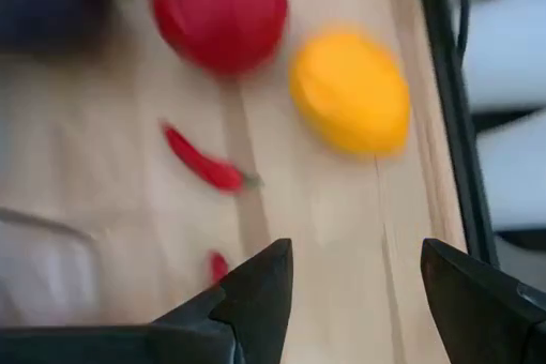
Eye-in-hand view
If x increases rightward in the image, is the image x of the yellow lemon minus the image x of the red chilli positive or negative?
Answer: positive
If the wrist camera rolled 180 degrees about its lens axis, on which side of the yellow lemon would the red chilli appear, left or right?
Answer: right
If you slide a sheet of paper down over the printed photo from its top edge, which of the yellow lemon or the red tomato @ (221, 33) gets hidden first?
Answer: the red tomato
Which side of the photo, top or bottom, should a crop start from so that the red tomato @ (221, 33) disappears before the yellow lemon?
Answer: top
